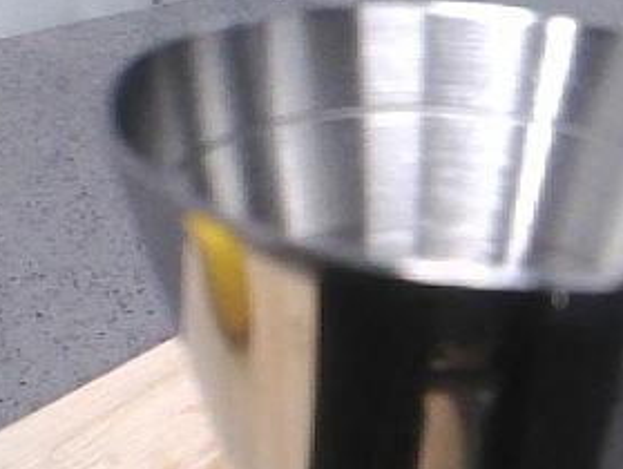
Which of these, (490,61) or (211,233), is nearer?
(211,233)

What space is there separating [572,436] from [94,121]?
1.680 ft

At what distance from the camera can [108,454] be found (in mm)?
328

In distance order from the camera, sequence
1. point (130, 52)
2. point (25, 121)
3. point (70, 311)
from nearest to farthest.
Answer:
point (70, 311) → point (25, 121) → point (130, 52)

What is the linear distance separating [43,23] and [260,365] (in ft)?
2.055

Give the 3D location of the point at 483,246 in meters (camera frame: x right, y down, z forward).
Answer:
(0.017, 0.001, 0.107)

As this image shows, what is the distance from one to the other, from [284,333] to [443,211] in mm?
49

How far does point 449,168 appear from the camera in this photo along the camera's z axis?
106 millimetres

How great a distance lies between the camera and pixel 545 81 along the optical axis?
102 millimetres

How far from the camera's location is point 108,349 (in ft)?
1.310

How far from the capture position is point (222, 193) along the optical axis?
0.319ft

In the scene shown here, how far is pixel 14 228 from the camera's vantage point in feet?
1.535

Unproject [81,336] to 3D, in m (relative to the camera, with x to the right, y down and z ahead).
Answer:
(-0.083, 0.037, 0.407)

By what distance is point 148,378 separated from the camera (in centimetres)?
35.9

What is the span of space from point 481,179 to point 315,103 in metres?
0.018

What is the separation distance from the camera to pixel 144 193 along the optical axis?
6.7 cm

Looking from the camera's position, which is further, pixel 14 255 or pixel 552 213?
pixel 14 255

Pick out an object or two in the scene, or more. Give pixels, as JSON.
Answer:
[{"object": "shiny steel jigger", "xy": [481, 255]}]
